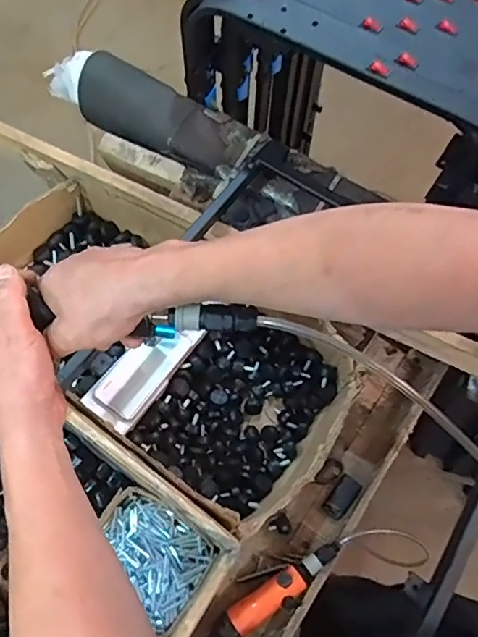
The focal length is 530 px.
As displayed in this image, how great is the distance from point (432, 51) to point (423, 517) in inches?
44.49

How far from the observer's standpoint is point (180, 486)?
0.663m

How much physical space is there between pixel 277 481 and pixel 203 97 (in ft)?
2.109

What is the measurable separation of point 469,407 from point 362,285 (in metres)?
0.663

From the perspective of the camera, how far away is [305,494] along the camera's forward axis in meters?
0.865

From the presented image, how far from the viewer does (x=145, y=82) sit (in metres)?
0.899

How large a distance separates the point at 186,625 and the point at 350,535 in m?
0.325

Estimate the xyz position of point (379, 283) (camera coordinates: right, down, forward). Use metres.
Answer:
(0.088, -0.022, 0.357)

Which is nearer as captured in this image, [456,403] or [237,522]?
[237,522]

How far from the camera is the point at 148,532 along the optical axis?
2.253 feet

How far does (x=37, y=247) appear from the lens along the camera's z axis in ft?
2.890

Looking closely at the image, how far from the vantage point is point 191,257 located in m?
0.377

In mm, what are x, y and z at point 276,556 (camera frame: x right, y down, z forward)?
(53, 360, 804)

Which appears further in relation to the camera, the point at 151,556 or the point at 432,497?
the point at 432,497

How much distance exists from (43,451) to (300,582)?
20.12 inches

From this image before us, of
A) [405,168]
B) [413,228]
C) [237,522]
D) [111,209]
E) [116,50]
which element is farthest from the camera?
[116,50]

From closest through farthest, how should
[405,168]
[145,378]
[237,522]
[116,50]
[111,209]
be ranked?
[237,522] < [145,378] < [111,209] < [405,168] < [116,50]

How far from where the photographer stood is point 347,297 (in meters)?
0.369

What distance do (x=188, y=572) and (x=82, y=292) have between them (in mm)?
440

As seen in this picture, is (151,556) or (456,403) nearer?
(151,556)

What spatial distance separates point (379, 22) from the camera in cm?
75.5

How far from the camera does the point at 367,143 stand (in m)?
1.445

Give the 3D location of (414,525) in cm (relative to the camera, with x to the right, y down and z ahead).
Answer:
(44.0, 53.2, 140.6)
